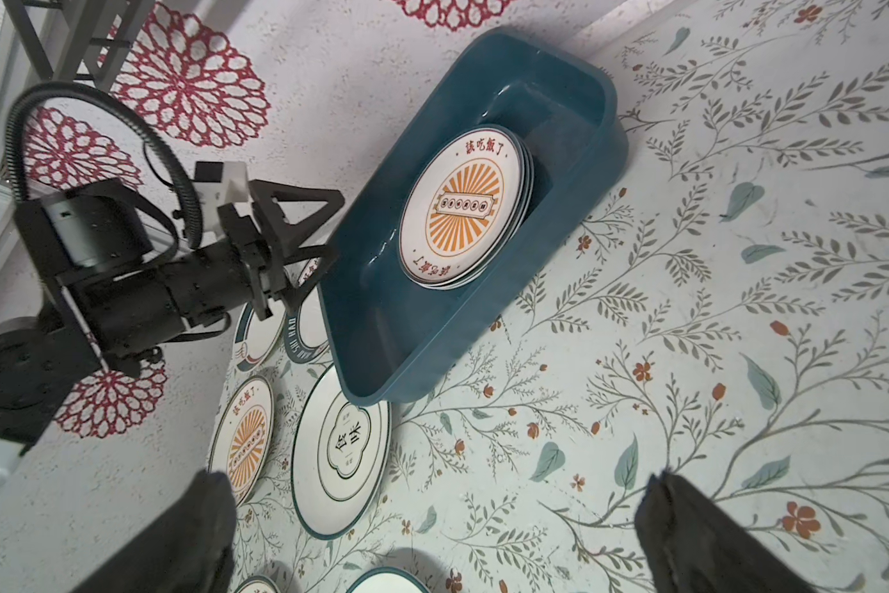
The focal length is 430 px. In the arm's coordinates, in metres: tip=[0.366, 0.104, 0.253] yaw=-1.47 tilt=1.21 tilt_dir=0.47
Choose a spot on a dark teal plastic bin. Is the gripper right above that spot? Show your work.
Dark teal plastic bin: at (402, 330)
Where the gripper would land: (736, 534)
Gap right in the picture ≈ -0.273 m
Gap up in the picture ≈ 0.195 m
Picture right, in the arm's axes = (cos(yaw), sin(yaw)) = (cos(-1.47), sin(-1.47)) = (0.101, -0.995)
Picture up, in the arm's axes = (-sin(yaw), cos(yaw)) = (0.995, 0.101)
Move = gap right × picture right + gap up × picture up = -0.273 × (0.101, -0.995) + 0.195 × (0.995, 0.101) = (0.166, 0.291) m
Target = tip + move = (0.366, 0.104) + (0.166, 0.291) = (0.532, 0.395) m
Distance to move = √(0.166² + 0.291²) = 0.335 m
Lined up (within 0.02 m)? 0.335 ≥ 0.02, so no
